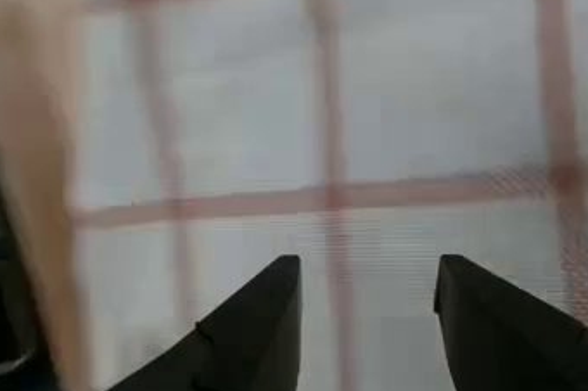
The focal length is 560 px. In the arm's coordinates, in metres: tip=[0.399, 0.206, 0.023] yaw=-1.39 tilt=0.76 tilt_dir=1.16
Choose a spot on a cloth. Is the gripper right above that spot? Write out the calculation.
Cloth: pixel (523, 71)
Going straight down, the gripper lands at: (437, 270)
Error right in the image ≈ 0.020 m
Error up in the image ≈ 0.043 m
Image right, in the arm's axes = (cos(yaw), sin(yaw)) = (cos(-1.39), sin(-1.39)) = (0.180, -0.984)
Image up, in the arm's axes = (-sin(yaw), cos(yaw)) = (0.984, 0.180)
Move = error right × image right + error up × image up = 0.020 × (0.180, -0.984) + 0.043 × (0.984, 0.180) = (0.046, -0.012) m
New position = tip + move = (0.399, 0.206) + (0.046, -0.012) = (0.445, 0.194) m
Length of the move = √(0.046² + (-0.012)²) = 0.048 m
Lined up (within 0.02 m)? 0.048 ≥ 0.02, so no
